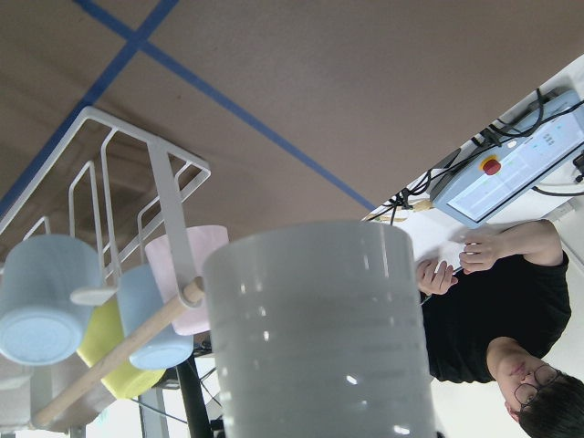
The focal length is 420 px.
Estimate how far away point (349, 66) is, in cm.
40.4
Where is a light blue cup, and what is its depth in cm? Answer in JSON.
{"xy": [43, 328], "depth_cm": 29.5}
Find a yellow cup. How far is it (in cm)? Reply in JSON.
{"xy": [126, 382], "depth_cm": 40.2}
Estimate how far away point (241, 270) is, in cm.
9.8
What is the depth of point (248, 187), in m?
0.489
